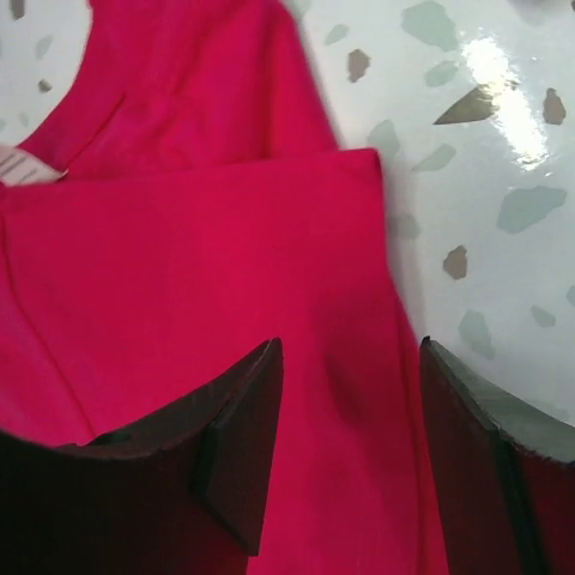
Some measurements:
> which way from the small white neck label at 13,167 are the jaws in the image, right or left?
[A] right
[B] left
[A]
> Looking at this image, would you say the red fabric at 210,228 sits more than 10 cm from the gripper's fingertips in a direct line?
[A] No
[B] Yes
[A]
